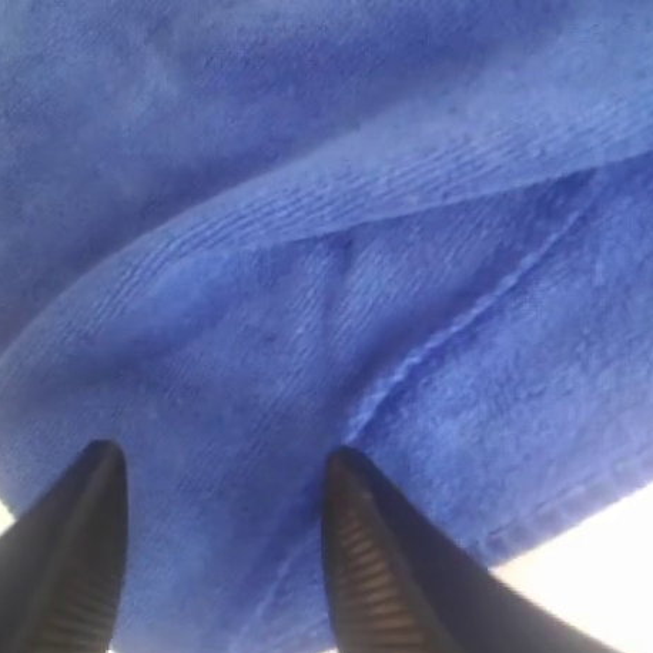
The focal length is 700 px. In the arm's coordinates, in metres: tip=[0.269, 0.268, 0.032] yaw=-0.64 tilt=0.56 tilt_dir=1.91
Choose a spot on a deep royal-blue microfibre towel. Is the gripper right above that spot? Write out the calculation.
Deep royal-blue microfibre towel: pixel (198, 216)
Where the gripper would land: (249, 480)
Gap right in the picture: about -0.004 m
Gap up in the picture: about 0.048 m
Picture right, in the arm's axes = (cos(yaw), sin(yaw)) = (cos(-0.64), sin(-0.64)) = (0.802, -0.597)
Picture up, in the arm's axes = (-sin(yaw), cos(yaw)) = (0.597, 0.802)
Move = gap right * picture right + gap up * picture up = -0.004 * (0.802, -0.597) + 0.048 * (0.597, 0.802) = (0.025, 0.041) m
Goal = tip + move = (0.269, 0.268) + (0.025, 0.041) = (0.294, 0.309) m
Length of the move = sqrt(0.025^2 + 0.041^2) = 0.048 m
Lined up (within 0.02 m)? 0.048 >= 0.02, so no
